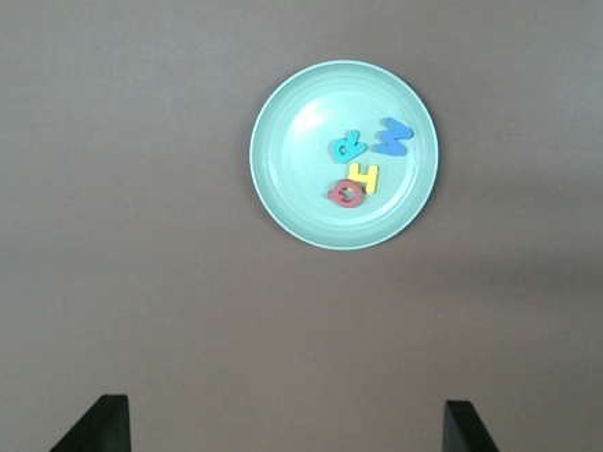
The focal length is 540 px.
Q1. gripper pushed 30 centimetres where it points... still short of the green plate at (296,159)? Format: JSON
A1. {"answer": true}

